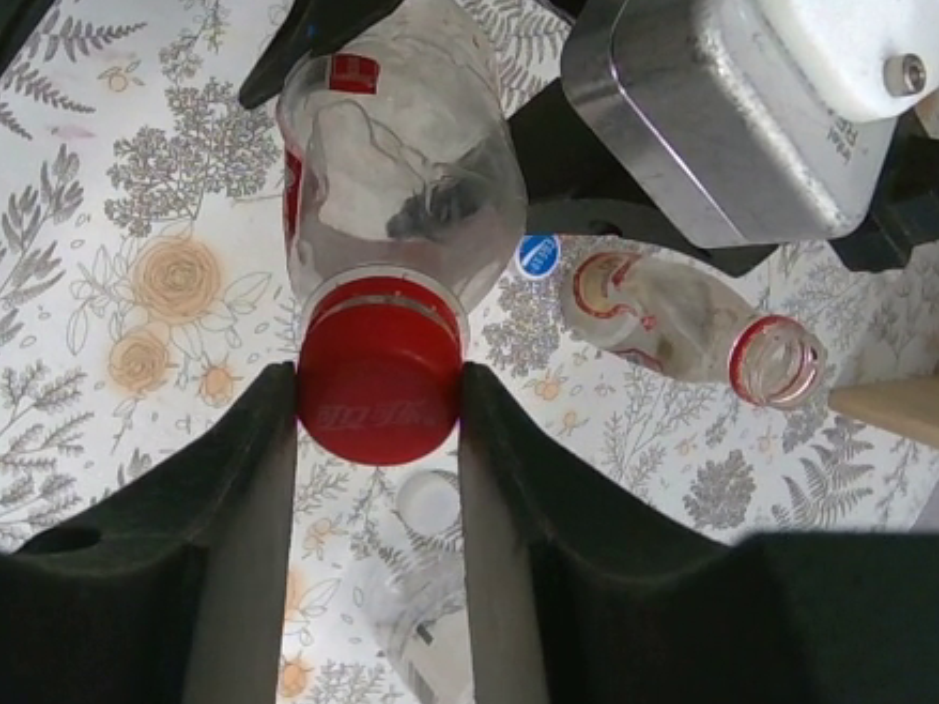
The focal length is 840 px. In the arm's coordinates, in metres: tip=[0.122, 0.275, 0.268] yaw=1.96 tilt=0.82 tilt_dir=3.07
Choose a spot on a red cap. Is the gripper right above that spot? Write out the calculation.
Red cap: pixel (379, 362)
Where the gripper would land: (380, 382)
Error right in the image: about -0.006 m
Error up in the image: about 0.008 m
Image right, in the arm's axes = (cos(yaw), sin(yaw)) = (cos(1.96), sin(1.96)) = (-0.379, 0.925)
Image up, in the arm's axes = (-sin(yaw), cos(yaw)) = (-0.925, -0.379)
Move = error right * image right + error up * image up = -0.006 * (-0.379, 0.925) + 0.008 * (-0.925, -0.379) = (-0.005, -0.009) m
Target = tip + move = (0.122, 0.275) + (-0.005, -0.009) = (0.117, 0.266) m
Length of the move = sqrt((-0.005)^2 + (-0.009)^2) = 0.010 m
Lined up (within 0.02 m)? 0.010 < 0.02, so yes
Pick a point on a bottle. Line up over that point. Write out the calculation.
Bottle: pixel (647, 309)
Where the gripper would land: (380, 382)
Error right in the image: about 0.233 m
Error up in the image: about -0.043 m (as if seen from straight overhead; perspective puts the point's pixel above the landing spot)
Image right, in the arm's axes = (cos(yaw), sin(yaw)) = (cos(1.96), sin(1.96)) = (-0.379, 0.925)
Image up, in the arm's axes = (-sin(yaw), cos(yaw)) = (-0.925, -0.379)
Move = error right * image right + error up * image up = 0.233 * (-0.379, 0.925) + (-0.043) * (-0.925, -0.379) = (-0.049, 0.232) m
Target = tip + move = (0.122, 0.275) + (-0.049, 0.232) = (0.073, 0.507) m
Length of the move = sqrt((-0.049)^2 + 0.232^2) = 0.237 m
Lined up before the move (within 0.02 m)? 0.237 >= 0.02, so no
